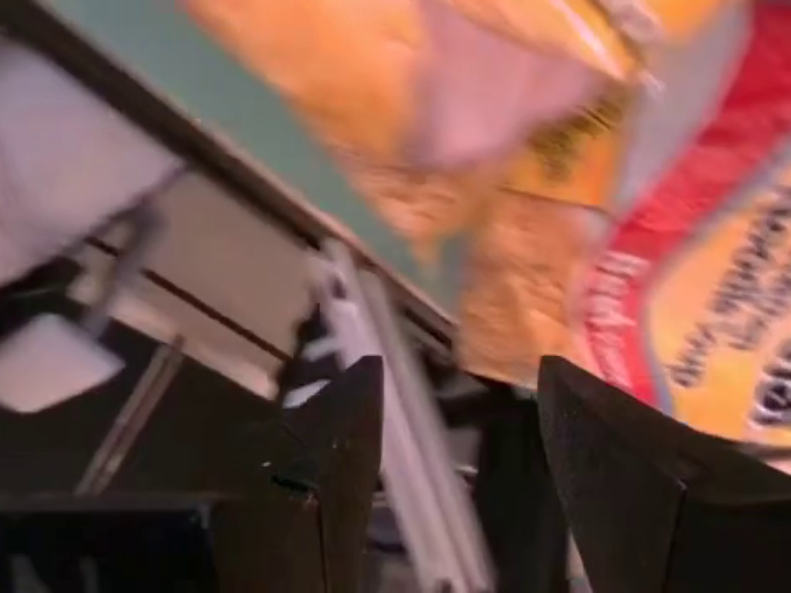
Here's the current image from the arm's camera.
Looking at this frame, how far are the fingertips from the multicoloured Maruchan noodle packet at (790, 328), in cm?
Close to 8.7 cm.
